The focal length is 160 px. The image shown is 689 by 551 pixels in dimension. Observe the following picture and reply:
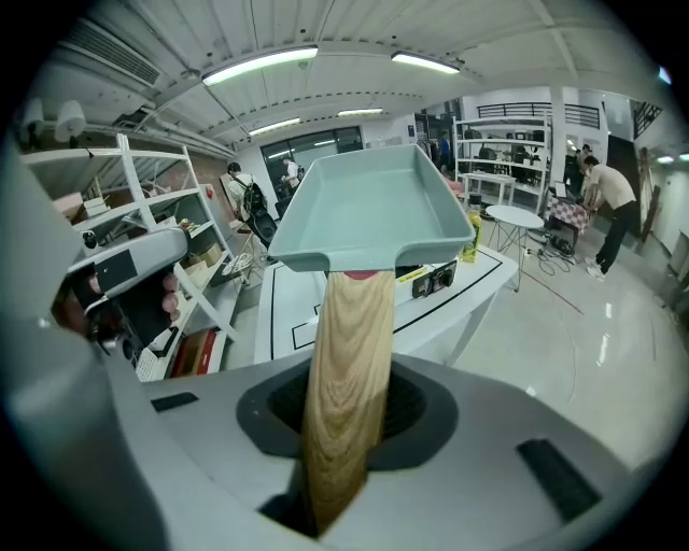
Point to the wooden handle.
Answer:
(347, 365)

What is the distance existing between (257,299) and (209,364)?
100.9 centimetres

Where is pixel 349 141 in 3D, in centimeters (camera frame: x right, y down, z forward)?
(1.0, -448.7, 472.2)

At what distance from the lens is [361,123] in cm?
427.6

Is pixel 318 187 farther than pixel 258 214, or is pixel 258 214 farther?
pixel 258 214

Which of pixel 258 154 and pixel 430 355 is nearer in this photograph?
pixel 430 355

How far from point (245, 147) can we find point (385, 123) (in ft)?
15.424

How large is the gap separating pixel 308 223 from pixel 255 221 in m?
2.368

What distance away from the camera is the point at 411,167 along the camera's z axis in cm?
19.9

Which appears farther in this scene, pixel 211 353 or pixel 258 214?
pixel 258 214

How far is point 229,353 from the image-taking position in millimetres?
1326

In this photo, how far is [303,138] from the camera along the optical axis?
4358 mm

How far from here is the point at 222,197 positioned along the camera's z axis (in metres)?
3.486

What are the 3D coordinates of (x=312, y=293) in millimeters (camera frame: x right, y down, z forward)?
(-112, 64, 496)

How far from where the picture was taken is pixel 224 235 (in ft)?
6.511

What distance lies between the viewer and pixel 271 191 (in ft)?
16.316

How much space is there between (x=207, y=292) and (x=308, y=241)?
276.7cm

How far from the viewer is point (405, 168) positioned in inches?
7.95
